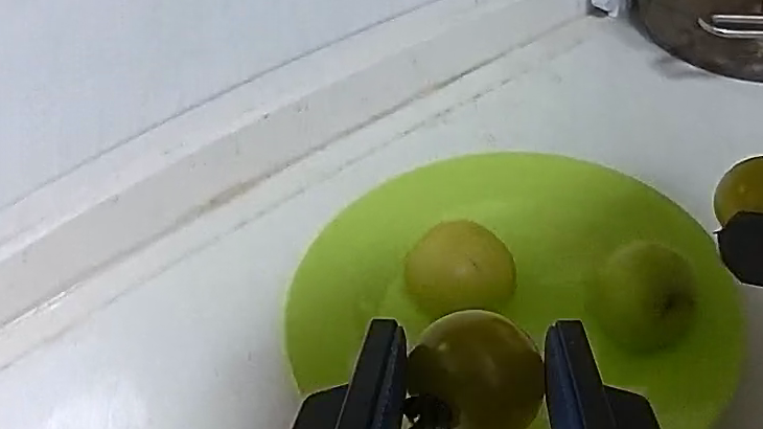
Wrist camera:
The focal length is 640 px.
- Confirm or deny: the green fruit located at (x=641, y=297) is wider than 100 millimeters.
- no
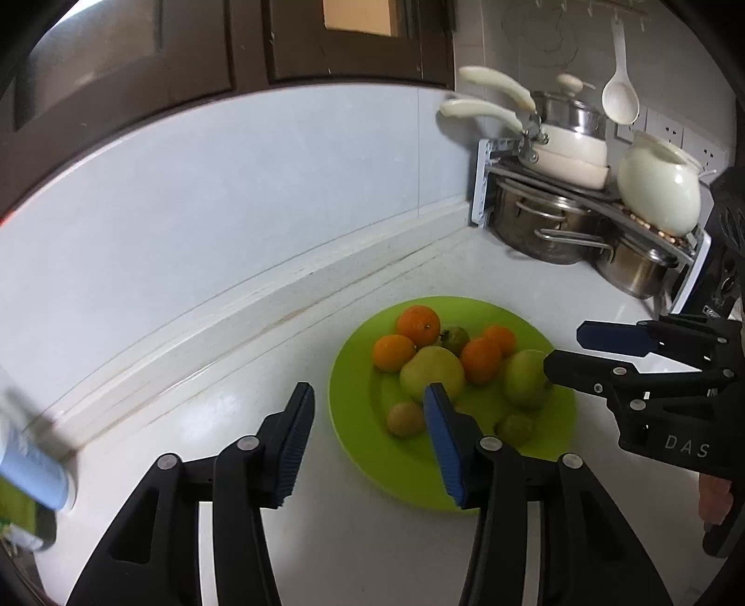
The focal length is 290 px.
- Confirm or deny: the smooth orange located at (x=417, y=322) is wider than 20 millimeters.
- yes
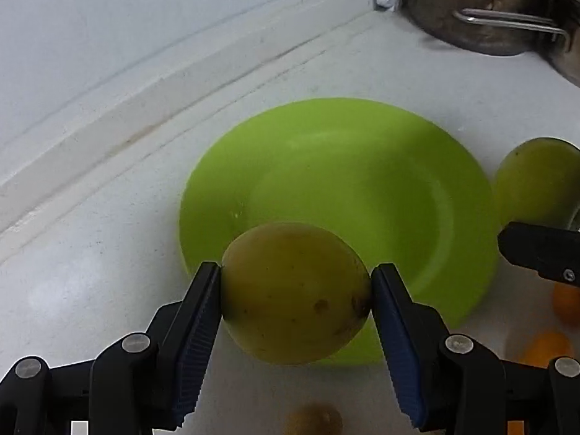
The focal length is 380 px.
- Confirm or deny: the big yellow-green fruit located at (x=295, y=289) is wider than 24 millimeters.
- yes
